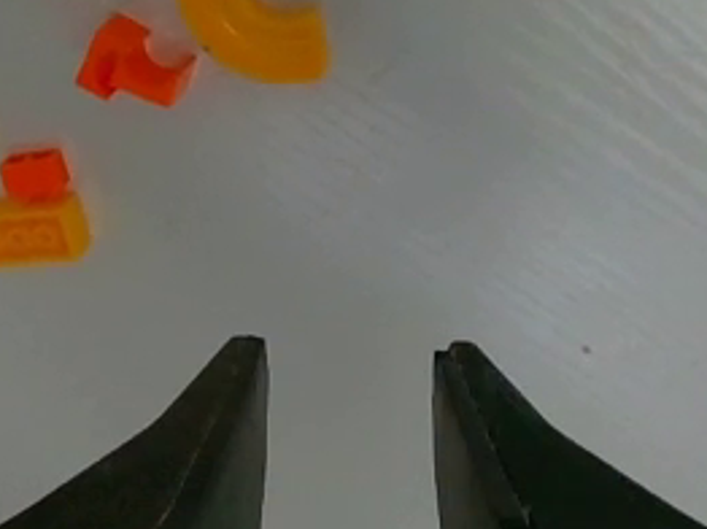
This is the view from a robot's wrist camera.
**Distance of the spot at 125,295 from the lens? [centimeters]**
approx. 30.5 cm

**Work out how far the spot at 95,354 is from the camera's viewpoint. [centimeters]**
approx. 31.7 cm

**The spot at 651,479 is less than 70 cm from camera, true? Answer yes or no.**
yes

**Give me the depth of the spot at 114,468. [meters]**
approx. 0.098 m

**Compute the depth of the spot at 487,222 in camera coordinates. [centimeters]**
approx. 27.6 cm

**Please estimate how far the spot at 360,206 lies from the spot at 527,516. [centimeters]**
approx. 19.8 cm

